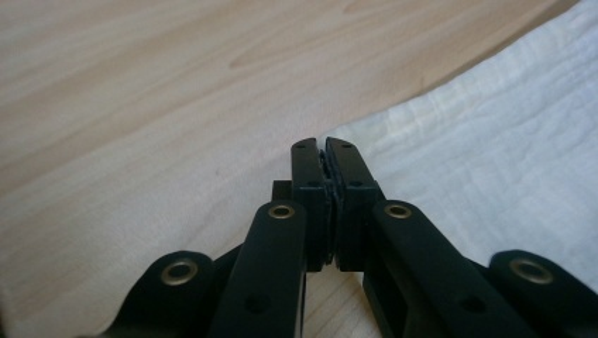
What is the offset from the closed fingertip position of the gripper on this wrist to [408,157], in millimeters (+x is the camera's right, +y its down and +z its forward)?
(41, -8, 32)

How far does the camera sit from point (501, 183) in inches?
5.63

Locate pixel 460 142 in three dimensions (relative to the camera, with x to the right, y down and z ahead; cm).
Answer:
(7.8, -1.3, 14.8)

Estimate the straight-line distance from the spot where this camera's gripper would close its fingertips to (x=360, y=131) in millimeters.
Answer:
46

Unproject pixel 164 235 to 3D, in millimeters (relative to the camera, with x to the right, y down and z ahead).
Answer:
(-58, 28, 130)

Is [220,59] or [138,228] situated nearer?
[138,228]

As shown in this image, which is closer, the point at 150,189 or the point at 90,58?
the point at 150,189

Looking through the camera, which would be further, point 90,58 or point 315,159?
point 90,58

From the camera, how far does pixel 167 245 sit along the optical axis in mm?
129

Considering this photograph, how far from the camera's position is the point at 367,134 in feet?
0.485

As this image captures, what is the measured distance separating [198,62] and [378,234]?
0.138m

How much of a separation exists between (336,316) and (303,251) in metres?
0.071

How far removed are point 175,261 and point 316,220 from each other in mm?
38

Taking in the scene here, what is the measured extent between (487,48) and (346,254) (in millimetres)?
161

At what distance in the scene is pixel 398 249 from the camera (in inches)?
2.48

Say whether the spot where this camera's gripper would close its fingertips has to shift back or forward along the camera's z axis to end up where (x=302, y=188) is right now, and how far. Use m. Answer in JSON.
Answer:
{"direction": "back", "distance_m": 0.027}

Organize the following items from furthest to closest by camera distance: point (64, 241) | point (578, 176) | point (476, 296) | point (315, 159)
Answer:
1. point (578, 176)
2. point (64, 241)
3. point (315, 159)
4. point (476, 296)

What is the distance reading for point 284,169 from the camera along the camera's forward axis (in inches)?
5.65

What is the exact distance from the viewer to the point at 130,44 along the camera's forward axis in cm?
16.7

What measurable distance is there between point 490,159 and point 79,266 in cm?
18.6

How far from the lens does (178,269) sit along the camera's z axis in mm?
62

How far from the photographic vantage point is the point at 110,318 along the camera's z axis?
118mm

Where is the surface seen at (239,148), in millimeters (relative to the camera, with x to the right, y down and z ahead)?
(-29, -10, 147)

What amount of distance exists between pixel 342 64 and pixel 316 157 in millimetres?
85

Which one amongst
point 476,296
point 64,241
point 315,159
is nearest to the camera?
point 476,296

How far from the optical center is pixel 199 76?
6.33 inches

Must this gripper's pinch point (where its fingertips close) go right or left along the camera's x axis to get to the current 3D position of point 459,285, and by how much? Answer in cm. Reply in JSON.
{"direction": "right", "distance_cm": 1.8}
